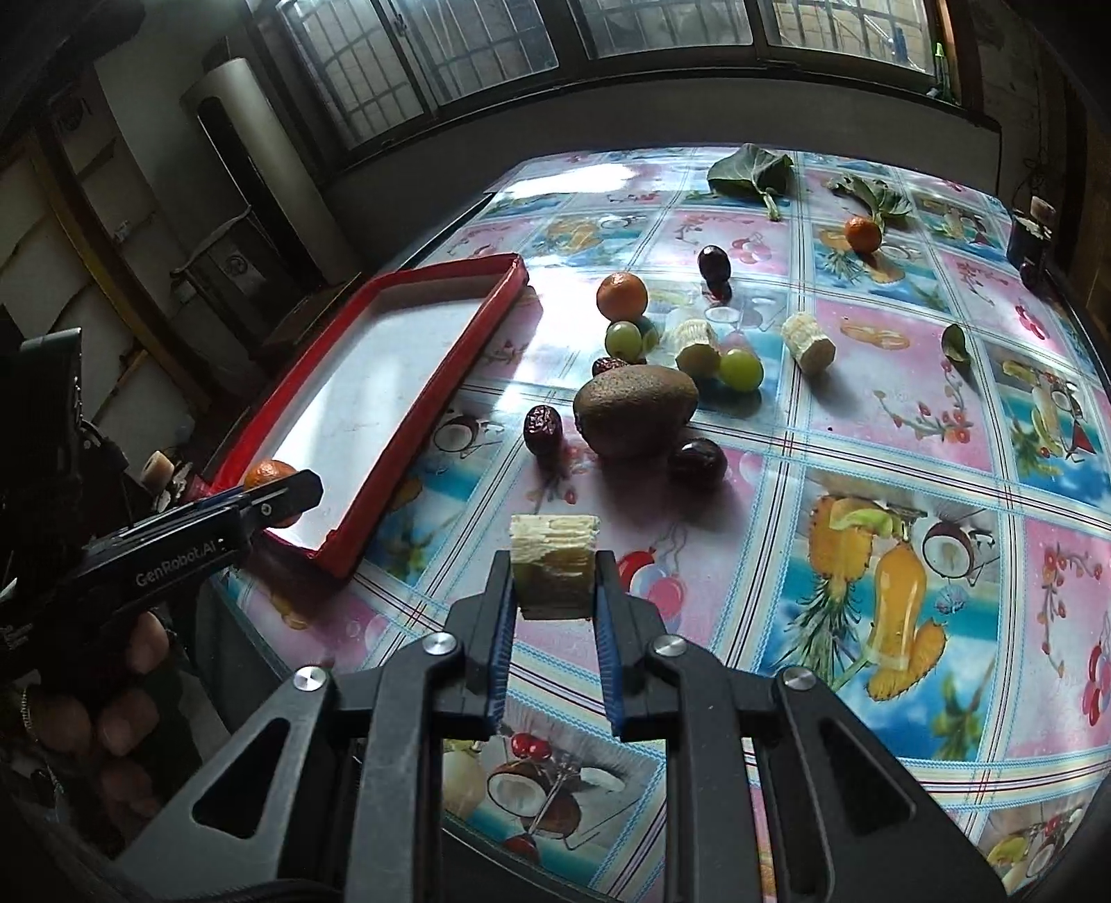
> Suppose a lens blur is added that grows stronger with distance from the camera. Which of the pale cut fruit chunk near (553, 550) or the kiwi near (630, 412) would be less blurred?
The pale cut fruit chunk
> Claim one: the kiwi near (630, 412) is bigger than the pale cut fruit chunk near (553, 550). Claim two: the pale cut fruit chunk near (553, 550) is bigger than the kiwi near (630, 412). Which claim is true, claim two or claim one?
Claim one
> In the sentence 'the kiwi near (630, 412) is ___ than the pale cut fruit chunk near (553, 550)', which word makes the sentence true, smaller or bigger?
Bigger
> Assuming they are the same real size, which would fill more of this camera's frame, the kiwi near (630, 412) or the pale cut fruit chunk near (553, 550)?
The pale cut fruit chunk
